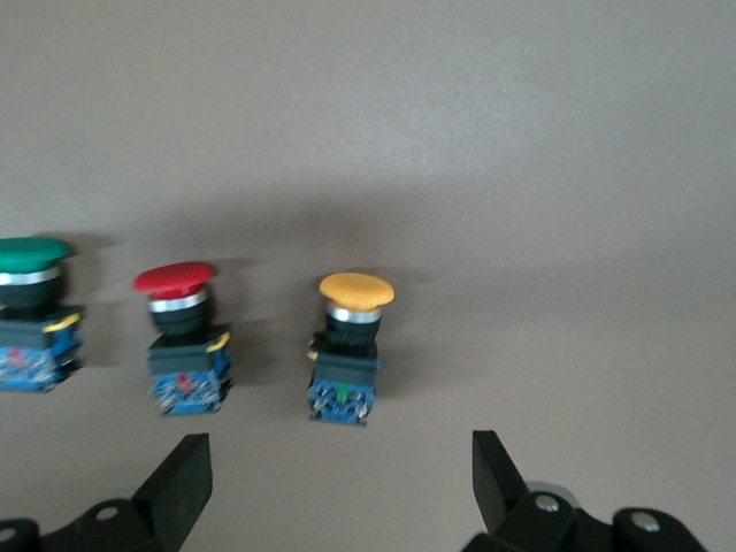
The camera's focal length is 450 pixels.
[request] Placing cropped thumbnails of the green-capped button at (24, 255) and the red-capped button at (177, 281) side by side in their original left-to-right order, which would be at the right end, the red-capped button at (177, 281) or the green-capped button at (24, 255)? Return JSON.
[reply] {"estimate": "the red-capped button"}
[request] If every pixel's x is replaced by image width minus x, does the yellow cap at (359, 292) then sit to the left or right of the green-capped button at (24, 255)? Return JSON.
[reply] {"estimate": "left"}
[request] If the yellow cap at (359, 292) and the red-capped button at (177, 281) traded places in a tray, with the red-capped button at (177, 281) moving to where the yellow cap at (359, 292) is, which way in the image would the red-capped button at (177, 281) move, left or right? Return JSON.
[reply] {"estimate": "right"}
